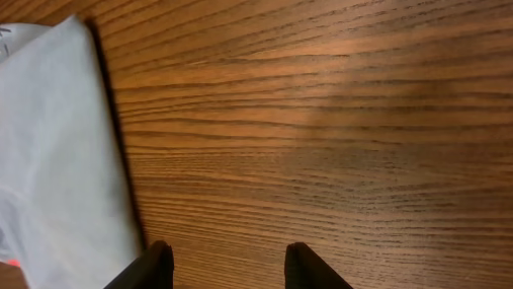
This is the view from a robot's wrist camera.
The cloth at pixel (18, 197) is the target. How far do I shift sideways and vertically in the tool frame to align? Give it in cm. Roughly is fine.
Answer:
Aligning the claw with the cloth at pixel (18, 197) in the end effector's frame takes 19 cm left and 10 cm down.
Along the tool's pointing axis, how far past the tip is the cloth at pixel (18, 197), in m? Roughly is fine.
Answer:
0.17 m along the approach axis.
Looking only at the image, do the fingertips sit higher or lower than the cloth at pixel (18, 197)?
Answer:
The fingertips are lower in the image.
